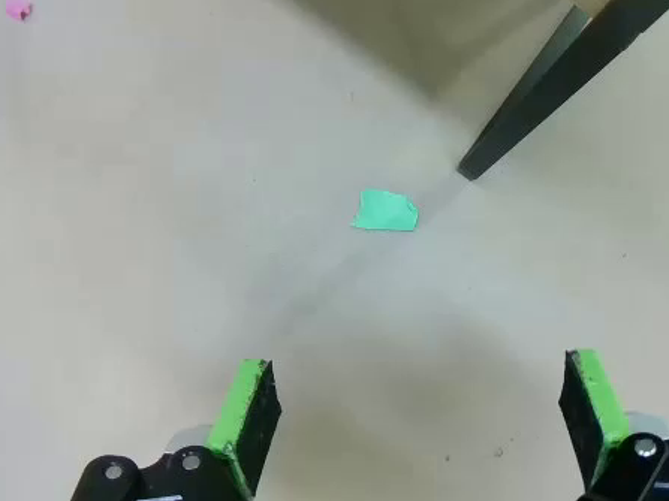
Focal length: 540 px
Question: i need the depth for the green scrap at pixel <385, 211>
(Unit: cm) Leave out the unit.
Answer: 26.0

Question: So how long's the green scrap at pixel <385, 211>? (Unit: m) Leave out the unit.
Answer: 0.029

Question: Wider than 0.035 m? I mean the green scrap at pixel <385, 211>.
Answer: nope

